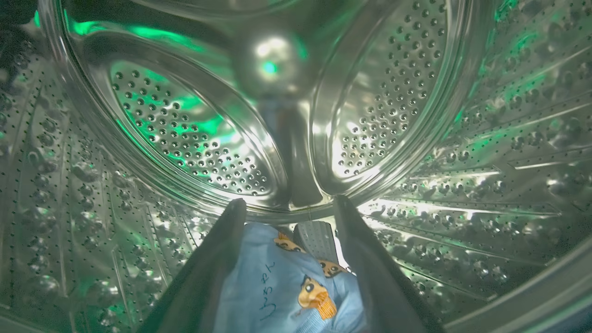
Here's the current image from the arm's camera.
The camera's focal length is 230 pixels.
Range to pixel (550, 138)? Close to 0.230 metres.
